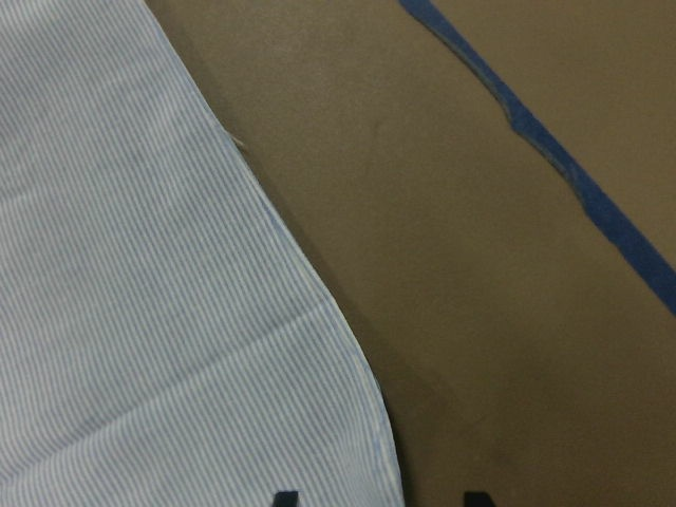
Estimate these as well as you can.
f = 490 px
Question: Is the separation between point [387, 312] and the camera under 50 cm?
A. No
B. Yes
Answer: B.

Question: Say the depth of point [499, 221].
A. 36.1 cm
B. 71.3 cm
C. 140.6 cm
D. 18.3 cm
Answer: D.

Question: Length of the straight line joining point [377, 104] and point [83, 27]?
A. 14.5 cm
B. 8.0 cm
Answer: A.

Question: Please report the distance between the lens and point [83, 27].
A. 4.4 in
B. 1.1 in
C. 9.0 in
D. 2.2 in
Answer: C.

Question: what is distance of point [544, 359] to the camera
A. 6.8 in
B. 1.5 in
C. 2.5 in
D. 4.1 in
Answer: A.

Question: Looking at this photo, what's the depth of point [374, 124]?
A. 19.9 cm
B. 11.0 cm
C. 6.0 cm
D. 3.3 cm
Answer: A.

